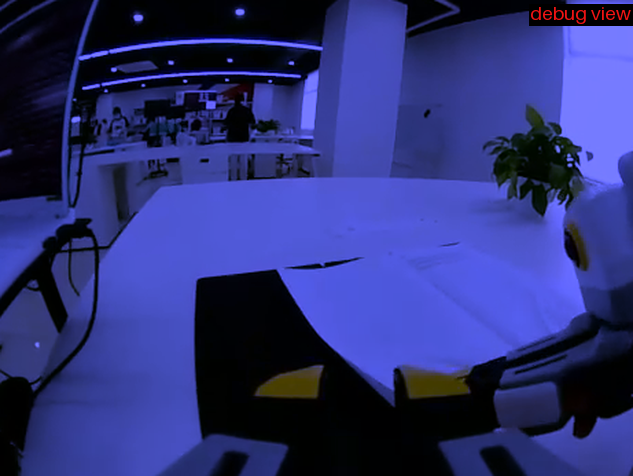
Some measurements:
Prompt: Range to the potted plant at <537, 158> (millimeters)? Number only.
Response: 701

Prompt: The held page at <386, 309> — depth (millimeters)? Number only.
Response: 316

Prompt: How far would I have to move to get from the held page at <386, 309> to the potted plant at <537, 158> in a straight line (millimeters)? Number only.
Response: 804

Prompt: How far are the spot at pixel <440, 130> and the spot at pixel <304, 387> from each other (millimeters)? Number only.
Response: 3495

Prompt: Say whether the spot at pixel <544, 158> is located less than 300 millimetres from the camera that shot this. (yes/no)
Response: No

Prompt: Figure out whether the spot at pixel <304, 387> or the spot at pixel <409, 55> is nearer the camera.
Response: spot at pixel <304, 387>

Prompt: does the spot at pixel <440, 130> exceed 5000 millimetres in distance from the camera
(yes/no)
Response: No

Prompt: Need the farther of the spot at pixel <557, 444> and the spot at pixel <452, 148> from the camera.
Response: spot at pixel <452, 148>

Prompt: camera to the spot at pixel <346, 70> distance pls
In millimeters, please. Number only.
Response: 2533

